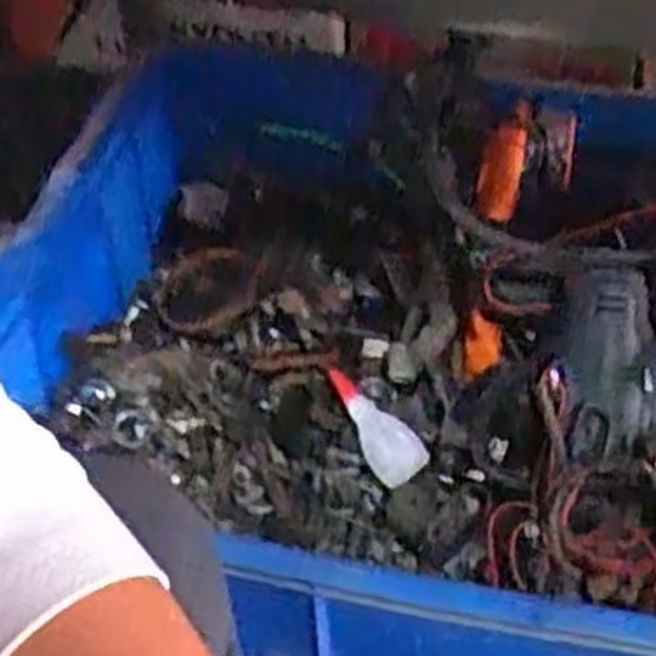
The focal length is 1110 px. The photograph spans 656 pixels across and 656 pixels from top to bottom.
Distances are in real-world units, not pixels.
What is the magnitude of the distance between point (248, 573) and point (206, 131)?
38.2 cm

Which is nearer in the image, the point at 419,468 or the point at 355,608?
the point at 355,608

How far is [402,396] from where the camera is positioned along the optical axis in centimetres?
75.5

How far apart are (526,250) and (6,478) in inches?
17.84

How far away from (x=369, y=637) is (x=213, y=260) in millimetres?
382

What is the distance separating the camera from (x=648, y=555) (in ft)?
1.893

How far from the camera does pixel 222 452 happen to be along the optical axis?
2.438 ft

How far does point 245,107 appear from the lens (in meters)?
0.788

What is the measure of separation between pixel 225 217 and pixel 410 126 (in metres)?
0.186

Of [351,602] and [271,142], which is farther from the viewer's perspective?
[271,142]

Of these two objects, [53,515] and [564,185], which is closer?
[53,515]

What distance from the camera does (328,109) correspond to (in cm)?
76.3

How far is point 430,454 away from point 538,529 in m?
0.125

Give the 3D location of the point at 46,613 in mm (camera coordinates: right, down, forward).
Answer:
(-73, 73, 283)

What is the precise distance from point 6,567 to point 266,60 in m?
0.513

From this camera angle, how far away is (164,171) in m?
0.859

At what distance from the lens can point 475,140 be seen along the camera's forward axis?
767 millimetres

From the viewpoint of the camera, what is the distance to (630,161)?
2.725 feet

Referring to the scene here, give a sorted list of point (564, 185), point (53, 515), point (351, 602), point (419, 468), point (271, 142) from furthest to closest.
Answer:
point (564, 185), point (271, 142), point (419, 468), point (351, 602), point (53, 515)

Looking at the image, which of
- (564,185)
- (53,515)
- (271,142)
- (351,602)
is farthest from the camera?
(564,185)

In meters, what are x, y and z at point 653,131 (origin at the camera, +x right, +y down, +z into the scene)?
(0.231, -0.139, 0.792)

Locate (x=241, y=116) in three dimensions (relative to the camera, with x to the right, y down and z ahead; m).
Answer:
(-0.060, -0.147, 0.793)

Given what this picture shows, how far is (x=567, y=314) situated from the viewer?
2.308ft
